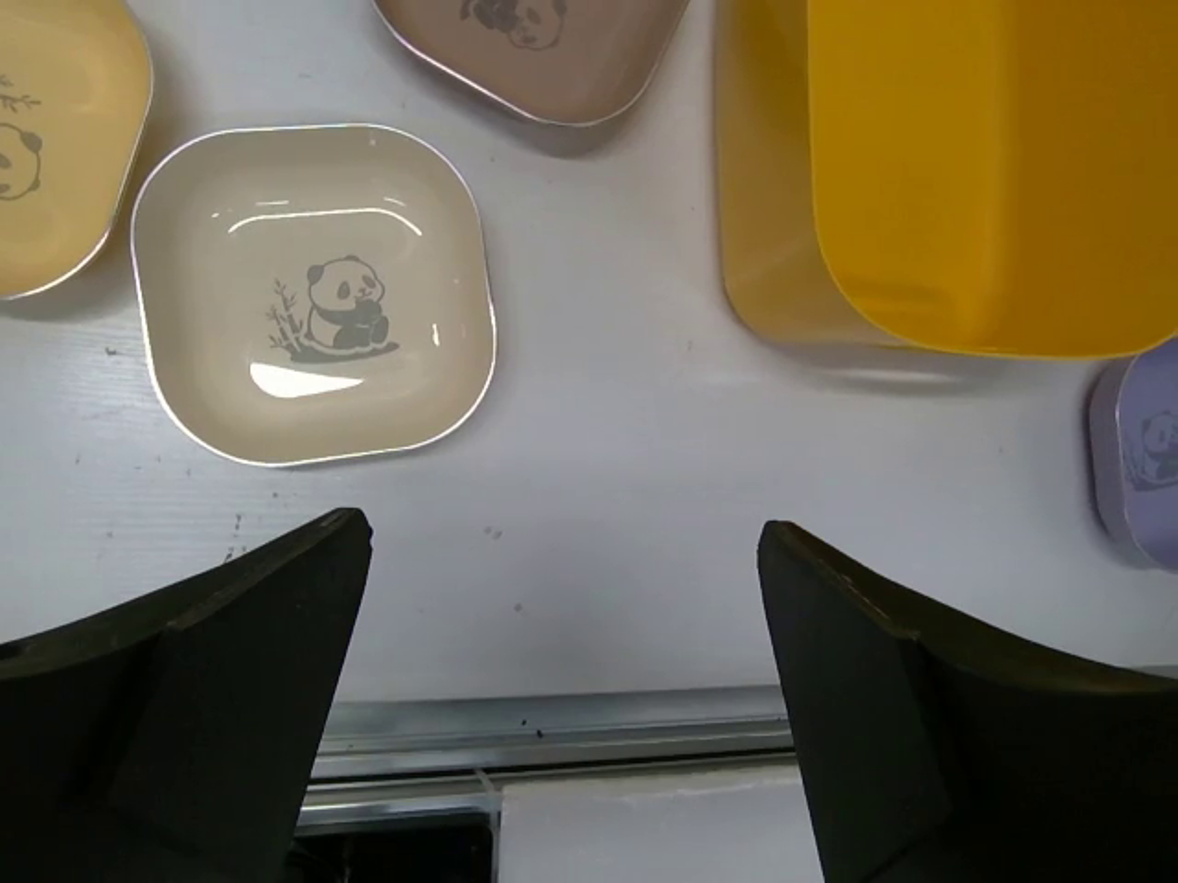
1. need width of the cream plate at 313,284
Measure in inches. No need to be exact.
6 in
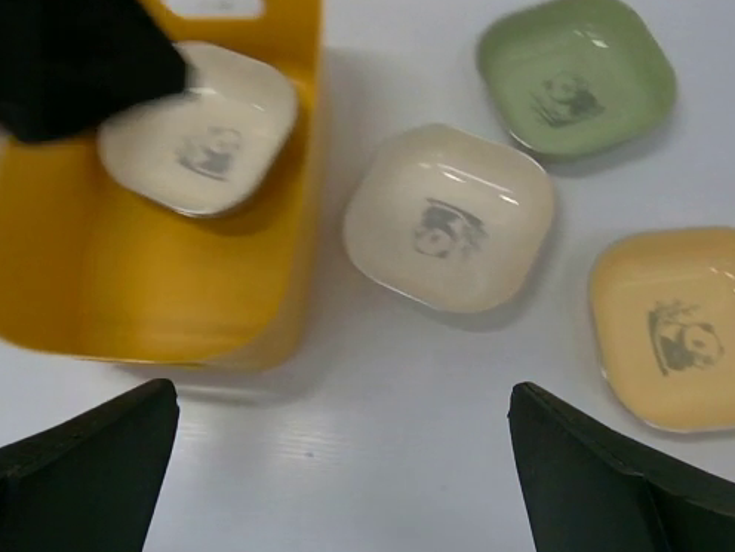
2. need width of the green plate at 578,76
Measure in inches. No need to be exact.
5 in
